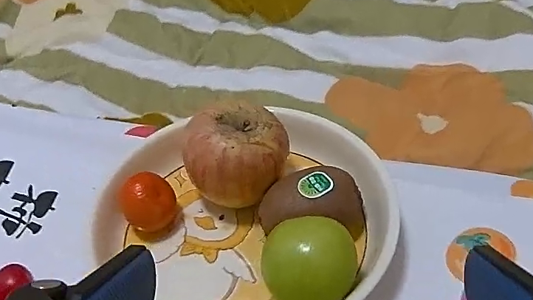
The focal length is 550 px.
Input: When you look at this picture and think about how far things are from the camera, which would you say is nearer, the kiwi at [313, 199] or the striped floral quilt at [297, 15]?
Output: the kiwi
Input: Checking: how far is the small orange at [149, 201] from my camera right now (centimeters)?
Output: 34.4 cm
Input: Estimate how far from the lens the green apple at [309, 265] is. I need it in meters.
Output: 0.287 m
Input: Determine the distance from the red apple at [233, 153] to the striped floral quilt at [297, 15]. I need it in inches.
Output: 23.4 in
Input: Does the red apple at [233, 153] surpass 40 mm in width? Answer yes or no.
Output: yes
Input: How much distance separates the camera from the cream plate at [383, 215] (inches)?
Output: 13.2 in
